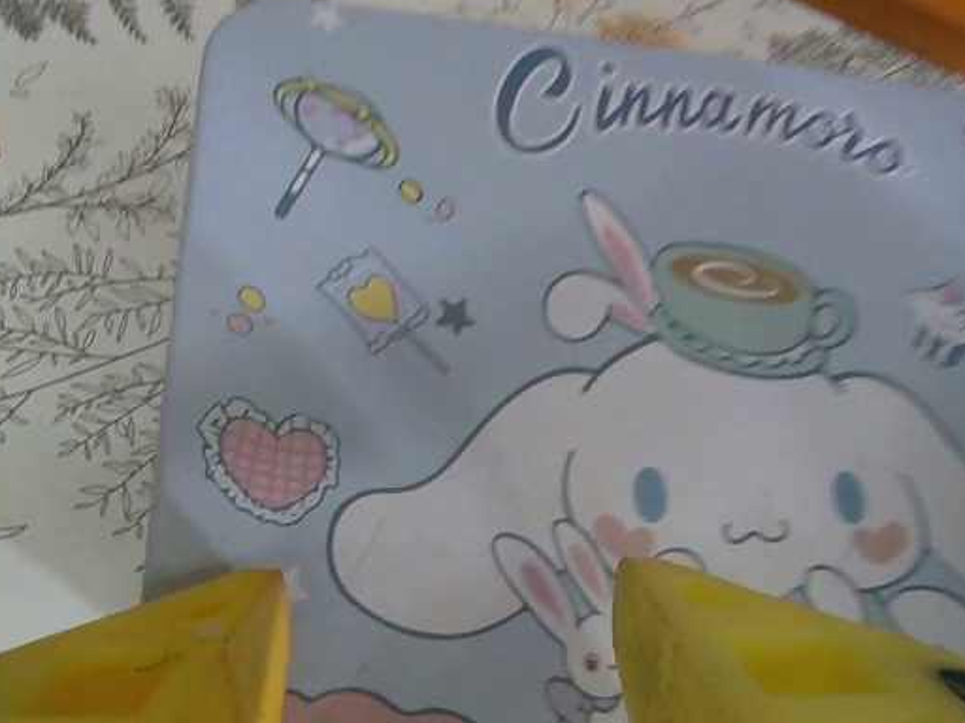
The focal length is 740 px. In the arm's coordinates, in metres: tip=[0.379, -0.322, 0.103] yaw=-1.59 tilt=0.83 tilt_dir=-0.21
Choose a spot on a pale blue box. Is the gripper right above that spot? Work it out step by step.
Pale blue box: at (583, 275)
Where the gripper would land: (452, 600)
Offset right in the picture ≈ 0.018 m
Offset up in the picture ≈ 0.044 m
Picture right, in the arm's axes = (cos(yaw), sin(yaw)) = (cos(-1.59), sin(-1.59)) = (-0.019, -1.000)
Picture up, in the arm's axes = (-sin(yaw), cos(yaw)) = (1.000, -0.019)
Move = offset right · picture right + offset up · picture up = 0.018 · (-0.019, -1.000) + 0.044 · (1.000, -0.019) = (0.044, -0.019) m
Goal = tip + move = (0.379, -0.322) + (0.044, -0.019) = (0.423, -0.341) m
Distance to move = √(0.044² + (-0.019)²) = 0.048 m
Lined up (within 0.02 m)? 0.048 ≥ 0.02, so no
